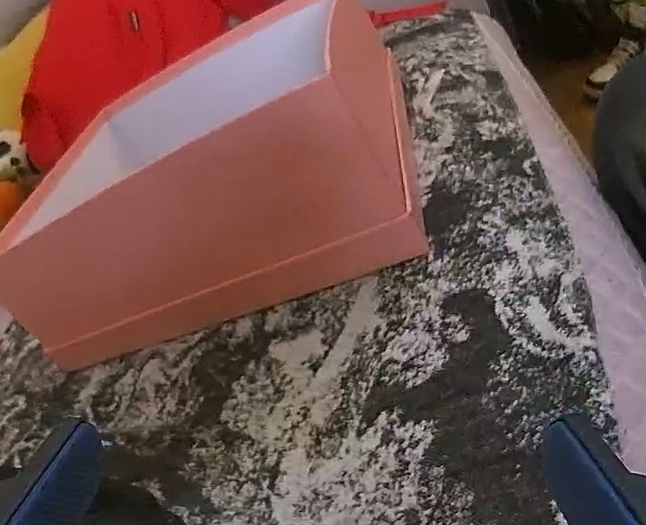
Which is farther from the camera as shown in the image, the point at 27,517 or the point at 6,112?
the point at 6,112

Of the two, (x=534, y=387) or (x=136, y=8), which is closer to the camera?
(x=534, y=387)

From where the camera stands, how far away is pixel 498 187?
36.0 centimetres

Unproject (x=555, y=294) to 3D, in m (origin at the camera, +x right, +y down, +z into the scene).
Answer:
(0.127, 0.017, 0.273)

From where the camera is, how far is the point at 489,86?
0.497 m

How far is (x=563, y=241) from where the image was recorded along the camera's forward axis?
0.997 feet

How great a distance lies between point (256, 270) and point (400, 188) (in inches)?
4.40

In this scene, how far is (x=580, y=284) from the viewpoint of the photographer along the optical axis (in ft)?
0.896

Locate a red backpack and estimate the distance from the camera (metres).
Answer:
(135, 19), 0.705 metres

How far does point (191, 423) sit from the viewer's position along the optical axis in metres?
0.336

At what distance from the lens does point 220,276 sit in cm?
36.7

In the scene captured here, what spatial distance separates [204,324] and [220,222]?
0.328 ft

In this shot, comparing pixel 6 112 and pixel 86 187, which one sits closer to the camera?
pixel 86 187

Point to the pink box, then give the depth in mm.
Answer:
(230, 201), 327 mm

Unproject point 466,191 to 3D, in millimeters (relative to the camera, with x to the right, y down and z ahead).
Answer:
(103, -51, 371)

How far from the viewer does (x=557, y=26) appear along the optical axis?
1.132 metres

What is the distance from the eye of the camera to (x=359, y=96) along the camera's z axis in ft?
1.054

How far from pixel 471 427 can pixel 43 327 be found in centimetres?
36.1

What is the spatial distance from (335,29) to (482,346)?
0.229 m
